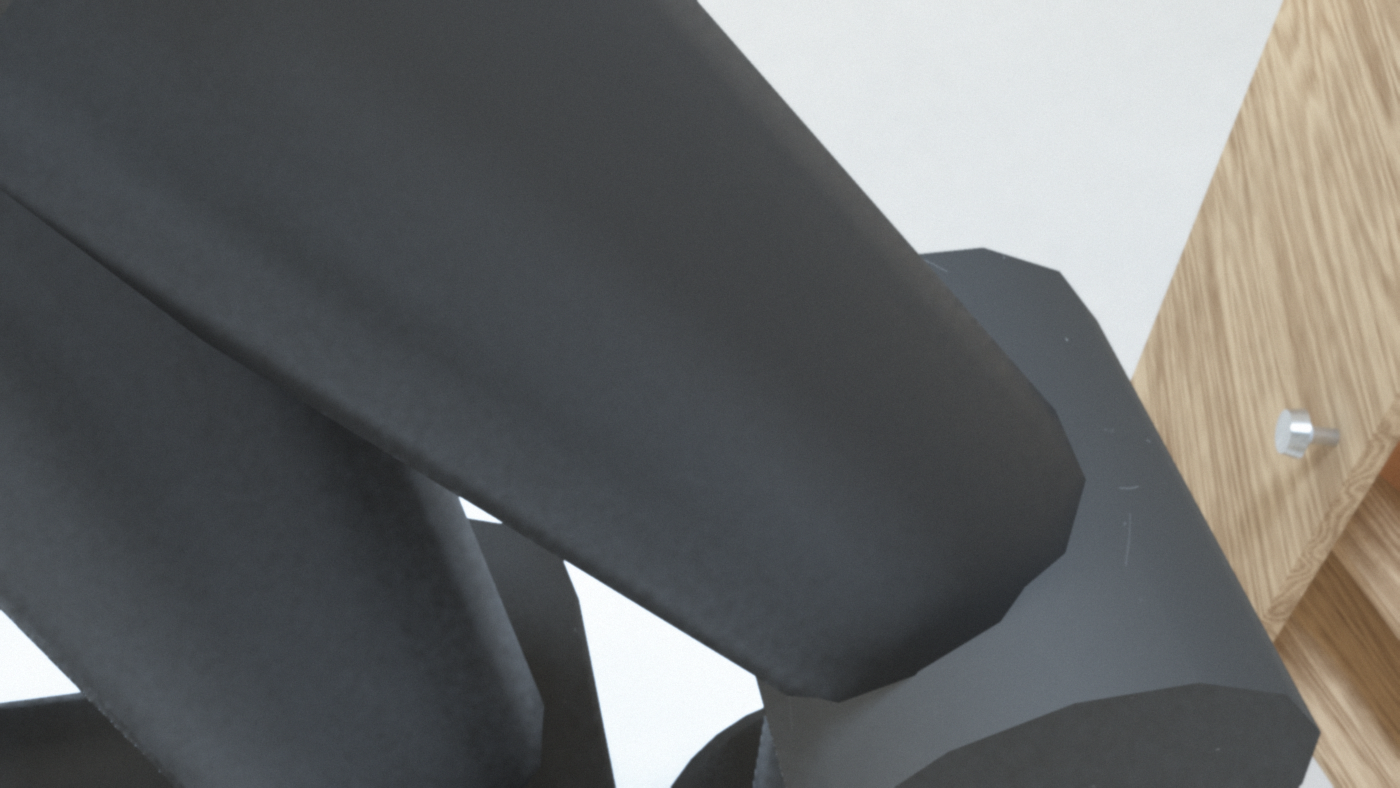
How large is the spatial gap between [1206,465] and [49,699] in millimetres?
899

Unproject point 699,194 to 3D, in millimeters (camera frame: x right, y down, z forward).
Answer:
(0, -16, 124)

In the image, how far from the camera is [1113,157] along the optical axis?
161.4 cm

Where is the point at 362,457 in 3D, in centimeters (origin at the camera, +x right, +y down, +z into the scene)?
(-3.5, 0.7, 15.5)

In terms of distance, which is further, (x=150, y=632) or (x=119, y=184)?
(x=150, y=632)

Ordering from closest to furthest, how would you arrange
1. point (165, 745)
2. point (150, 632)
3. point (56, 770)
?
point (150, 632)
point (165, 745)
point (56, 770)

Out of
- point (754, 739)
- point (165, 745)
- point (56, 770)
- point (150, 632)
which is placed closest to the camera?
point (150, 632)

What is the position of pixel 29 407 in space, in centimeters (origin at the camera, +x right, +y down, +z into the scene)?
(-5.4, 0.1, 12.1)

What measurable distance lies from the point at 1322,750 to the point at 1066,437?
3.500 ft

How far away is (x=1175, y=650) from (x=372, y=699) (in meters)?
0.093

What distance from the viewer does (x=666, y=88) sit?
0.122 metres

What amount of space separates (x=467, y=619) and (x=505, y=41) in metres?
0.100

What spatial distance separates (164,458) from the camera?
5.17 inches

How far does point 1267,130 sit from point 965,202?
22.88 inches

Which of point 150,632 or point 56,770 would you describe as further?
point 56,770

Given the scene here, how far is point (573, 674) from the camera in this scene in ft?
0.838

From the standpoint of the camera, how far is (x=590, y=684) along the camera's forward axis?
10.38 inches

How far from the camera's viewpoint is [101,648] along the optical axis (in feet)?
0.507

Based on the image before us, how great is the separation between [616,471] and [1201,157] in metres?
1.608

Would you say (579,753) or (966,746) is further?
(579,753)

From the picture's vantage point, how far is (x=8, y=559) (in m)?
0.140

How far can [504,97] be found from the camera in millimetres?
109

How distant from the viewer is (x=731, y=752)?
11.90 inches
